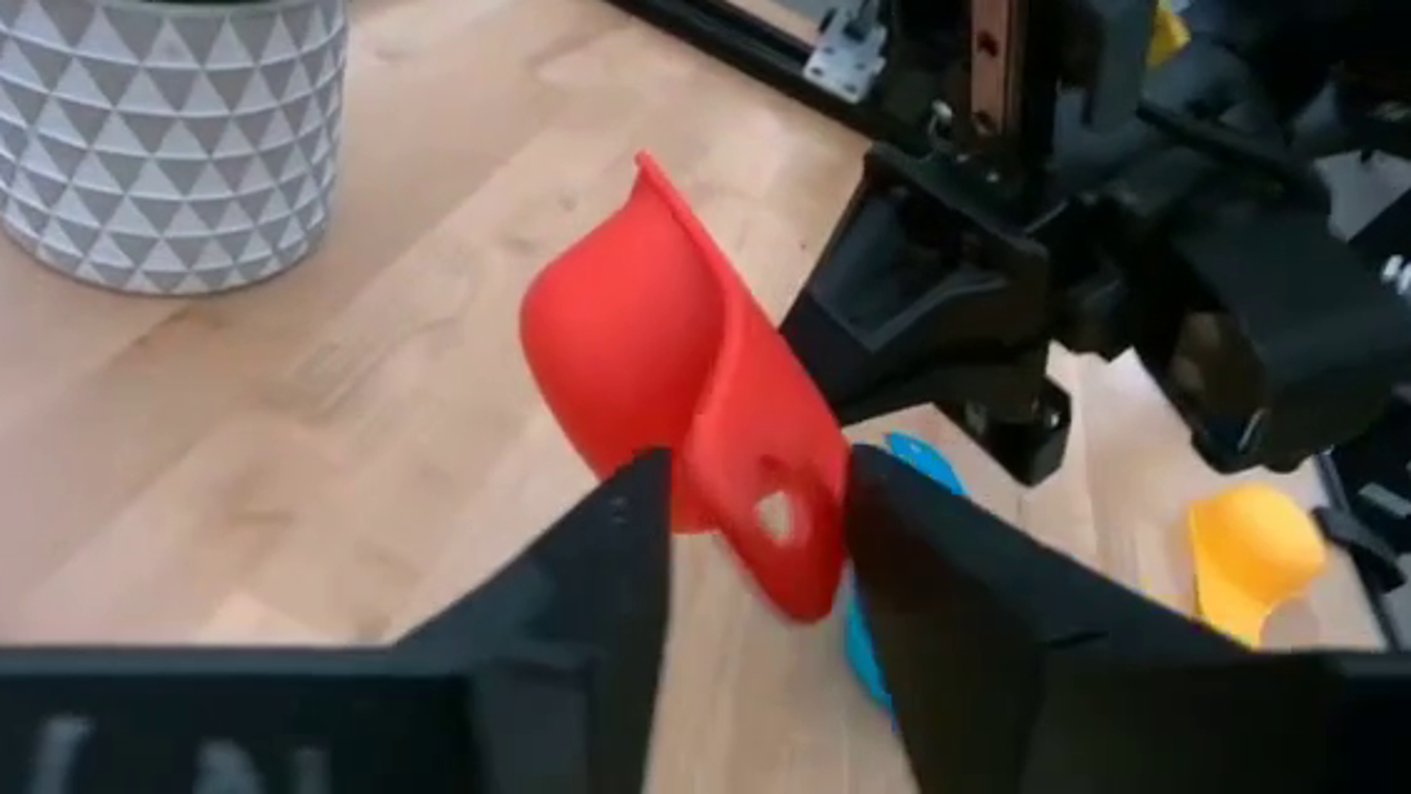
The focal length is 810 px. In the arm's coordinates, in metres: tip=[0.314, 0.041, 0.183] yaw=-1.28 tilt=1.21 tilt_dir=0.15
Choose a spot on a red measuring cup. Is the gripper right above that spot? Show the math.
Red measuring cup: at (663, 365)
Going straight down, the gripper lands at: (752, 493)
Offset right in the image ≈ -0.011 m
Offset up in the image ≈ 0.030 m
Image right, in the arm's axes = (cos(yaw), sin(yaw)) = (cos(-1.28), sin(-1.28)) = (0.287, -0.958)
Image up, in the arm's axes = (-sin(yaw), cos(yaw)) = (0.958, 0.287)
Move = offset right × image right + offset up × image up = -0.011 × (0.287, -0.958) + 0.030 × (0.958, 0.287) = (0.026, 0.019) m
Goal = tip + move = (0.314, 0.041) + (0.026, 0.019) = (0.340, 0.060) m
Length of the move = √(0.026² + 0.019²) = 0.032 m
Lined up (within 0.02 m)? 0.032 ≥ 0.02, so no
